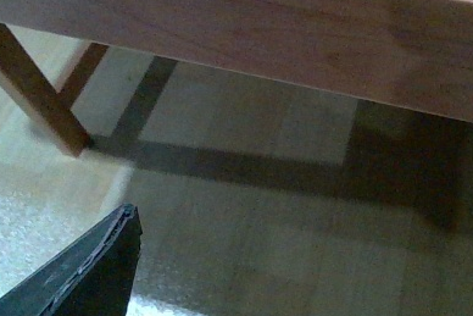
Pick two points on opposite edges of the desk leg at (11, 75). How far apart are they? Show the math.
Physical span: about 5.1 cm
Edge pixels: (1, 85), (30, 59)
Span in the image = sqrt((30 - 1)^2 + (85 - 59)^2) = 39 px
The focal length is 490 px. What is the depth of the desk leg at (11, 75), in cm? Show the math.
Depth = focal length * physical span / span in the image = 490 * 5.1 / 39 = 64.1 cm
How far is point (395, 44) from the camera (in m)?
0.117
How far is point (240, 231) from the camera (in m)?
0.775
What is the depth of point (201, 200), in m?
0.800
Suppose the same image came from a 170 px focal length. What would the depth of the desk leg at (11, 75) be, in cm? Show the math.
Depth = focal length * physical span / span in the image = 170 * 5.1 / 39 = 22.2 cm
